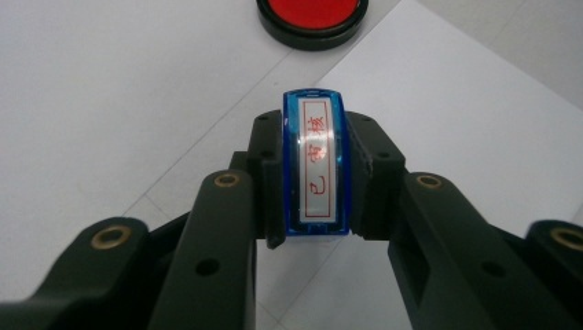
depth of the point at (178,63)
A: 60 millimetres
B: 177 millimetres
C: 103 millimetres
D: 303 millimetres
B
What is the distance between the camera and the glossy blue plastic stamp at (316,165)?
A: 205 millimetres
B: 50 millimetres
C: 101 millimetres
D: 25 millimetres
C
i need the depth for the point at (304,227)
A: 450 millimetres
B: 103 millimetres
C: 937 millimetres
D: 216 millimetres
B
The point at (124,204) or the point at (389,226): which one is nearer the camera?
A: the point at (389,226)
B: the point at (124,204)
A
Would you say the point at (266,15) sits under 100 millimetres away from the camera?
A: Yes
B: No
B
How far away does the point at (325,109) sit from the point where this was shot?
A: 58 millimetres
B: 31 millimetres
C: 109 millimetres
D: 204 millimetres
C
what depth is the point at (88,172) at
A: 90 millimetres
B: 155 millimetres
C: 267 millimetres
B
